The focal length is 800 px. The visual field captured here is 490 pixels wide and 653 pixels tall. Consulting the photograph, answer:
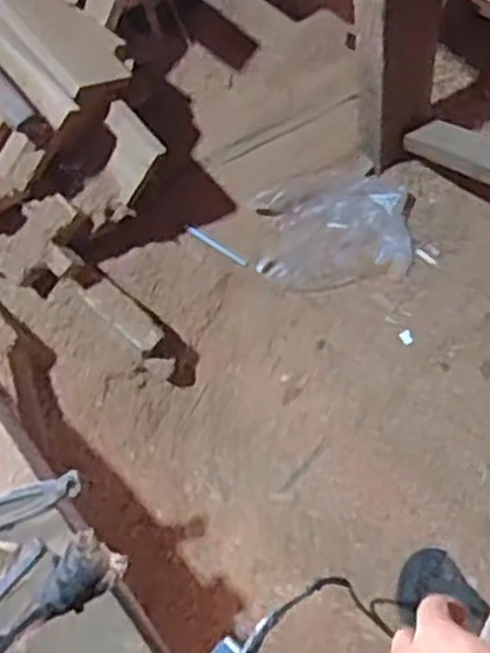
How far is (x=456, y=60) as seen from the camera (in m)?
1.356

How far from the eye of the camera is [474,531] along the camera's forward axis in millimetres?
1242

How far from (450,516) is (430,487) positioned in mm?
54

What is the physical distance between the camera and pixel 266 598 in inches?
50.21

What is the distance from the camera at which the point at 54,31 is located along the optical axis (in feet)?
3.638

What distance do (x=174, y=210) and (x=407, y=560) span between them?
677 mm

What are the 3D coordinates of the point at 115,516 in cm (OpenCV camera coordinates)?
(-19.4, 28.6, 130.3)

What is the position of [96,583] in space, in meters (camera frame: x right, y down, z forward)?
(-0.161, 0.281, 0.956)

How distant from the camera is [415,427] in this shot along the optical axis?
4.331 feet

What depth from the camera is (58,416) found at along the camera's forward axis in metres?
1.303

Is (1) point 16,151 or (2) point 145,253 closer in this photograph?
(1) point 16,151

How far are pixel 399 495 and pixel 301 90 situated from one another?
2.252 feet

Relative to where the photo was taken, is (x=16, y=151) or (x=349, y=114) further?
(x=349, y=114)

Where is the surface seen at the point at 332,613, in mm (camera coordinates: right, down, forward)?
(132, 414, 1221)

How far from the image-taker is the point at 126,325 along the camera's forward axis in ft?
4.113

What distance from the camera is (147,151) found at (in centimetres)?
114.2

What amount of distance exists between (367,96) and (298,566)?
0.762 meters

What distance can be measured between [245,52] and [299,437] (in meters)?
0.680

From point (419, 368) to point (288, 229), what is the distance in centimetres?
32.8

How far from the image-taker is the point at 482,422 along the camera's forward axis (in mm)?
1296
